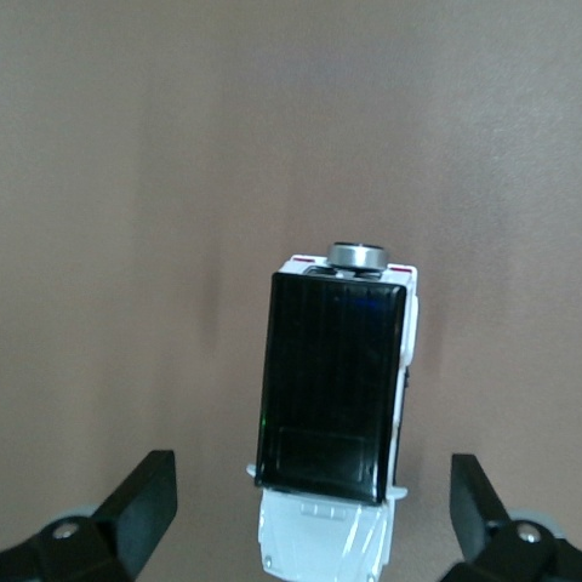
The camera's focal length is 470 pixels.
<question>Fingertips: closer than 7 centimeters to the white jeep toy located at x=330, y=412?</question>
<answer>yes</answer>
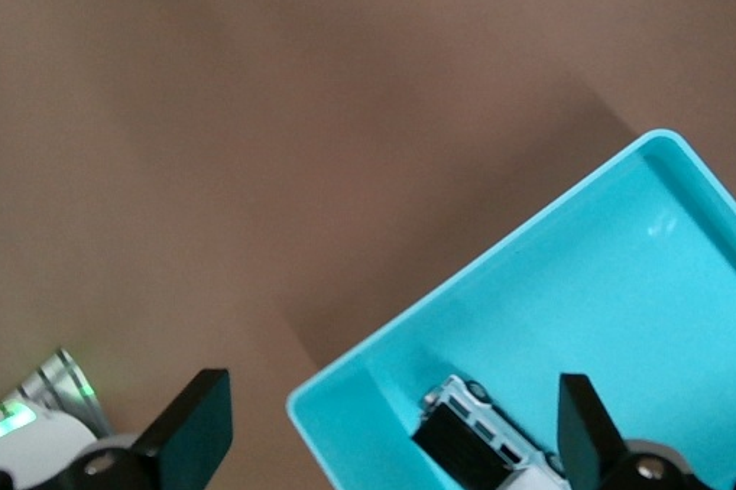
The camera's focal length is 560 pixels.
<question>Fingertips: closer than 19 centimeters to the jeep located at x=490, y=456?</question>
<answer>no</answer>
